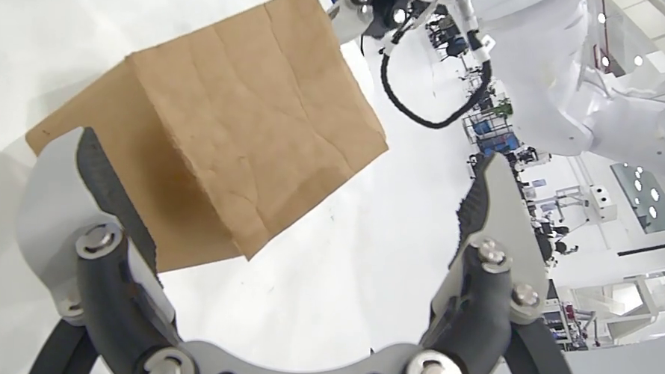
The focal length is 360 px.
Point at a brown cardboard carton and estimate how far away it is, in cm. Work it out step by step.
Location: (226, 129)
Edge pixels: (155, 46), (289, 225)
Apparent size = √((289 - 155)² + (225 - 46)²) = 224 px
Real size ≈ 8.0 cm
Depth = focal length × real size / apparent size = 360 × 8.0 / 224 = 12.9 cm
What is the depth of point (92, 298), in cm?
6.6
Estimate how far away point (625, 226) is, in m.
5.47
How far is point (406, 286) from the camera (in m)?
0.48
